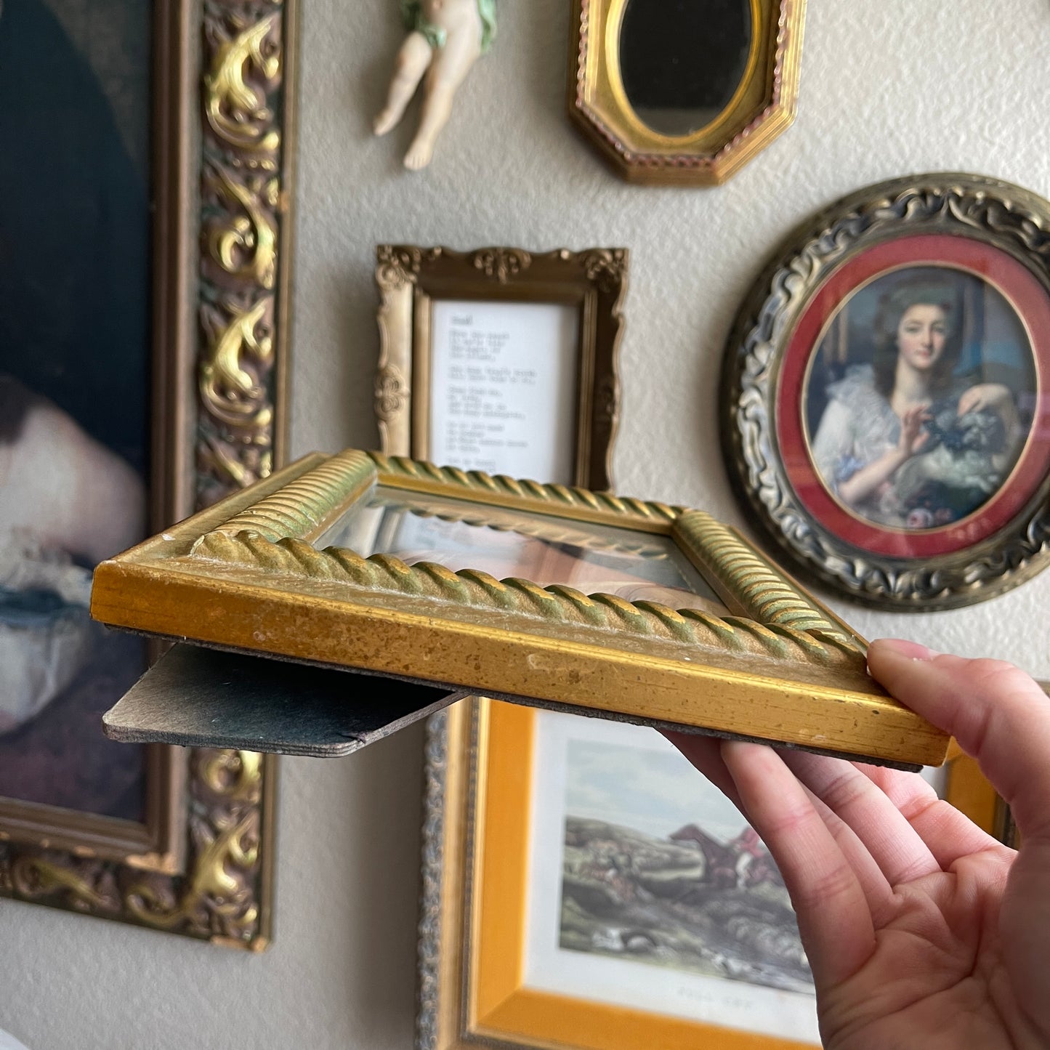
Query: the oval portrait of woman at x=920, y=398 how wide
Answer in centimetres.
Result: ~14.0 cm
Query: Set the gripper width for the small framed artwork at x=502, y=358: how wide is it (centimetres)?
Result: ~16.3 cm
